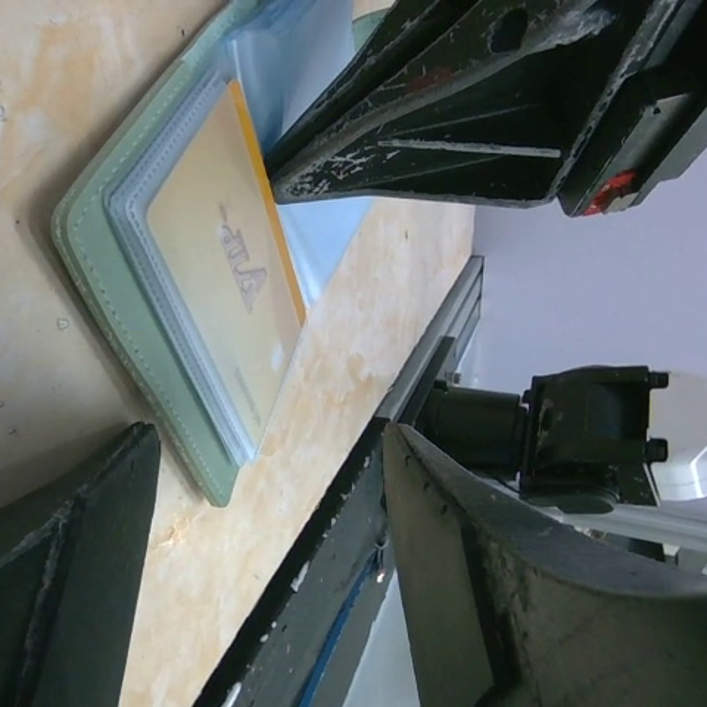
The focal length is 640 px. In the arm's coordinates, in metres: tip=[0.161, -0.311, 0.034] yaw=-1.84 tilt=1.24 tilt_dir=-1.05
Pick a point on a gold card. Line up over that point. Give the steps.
Gold card: at (214, 220)
Where the gripper would land: (188, 426)
Offset right in the picture ~ 0.003 m
Offset up in the picture ~ 0.050 m
Picture right, in the arm's axes = (cos(yaw), sin(yaw)) = (cos(-1.84), sin(-1.84)) = (-0.266, -0.964)
Picture up, in the arm's axes = (-sin(yaw), cos(yaw)) = (0.964, -0.266)
Move = offset right * picture right + offset up * picture up = 0.003 * (-0.266, -0.964) + 0.050 * (0.964, -0.266) = (0.047, -0.016) m
New position = tip + move = (0.161, -0.311) + (0.047, -0.016) = (0.208, -0.327) m
Distance to move = sqrt(0.047**2 + (-0.016)**2) = 0.050 m
Already lined up (within 0.02 m)? 0.050 >= 0.02, so no
